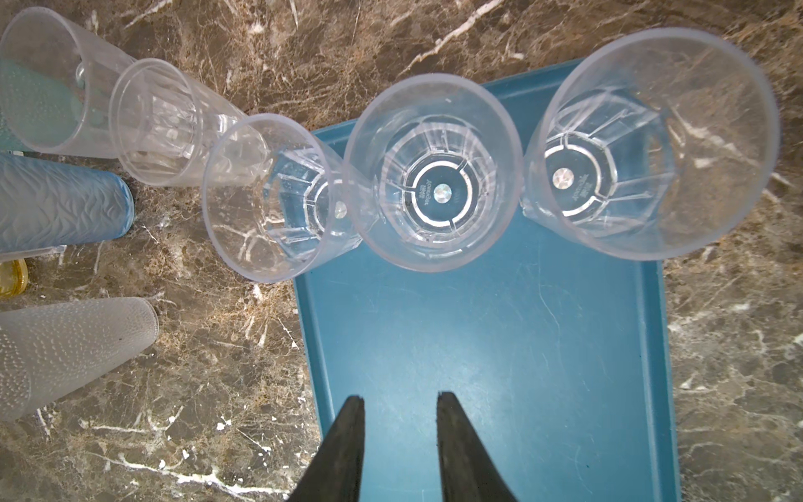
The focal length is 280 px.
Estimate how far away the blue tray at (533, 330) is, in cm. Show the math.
Actual span: about 27.3 cm
Edge pixels: (312, 380), (668, 351)
Span in pixels = sqrt((668 - 312)^2 + (380 - 351)^2) = 357 px
Distance from the camera = focal length * actual span / span in pixels = 280 * 27.3 / 357 = 21.4 cm
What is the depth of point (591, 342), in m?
0.206
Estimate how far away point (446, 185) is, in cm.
21.2
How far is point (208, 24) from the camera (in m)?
0.253
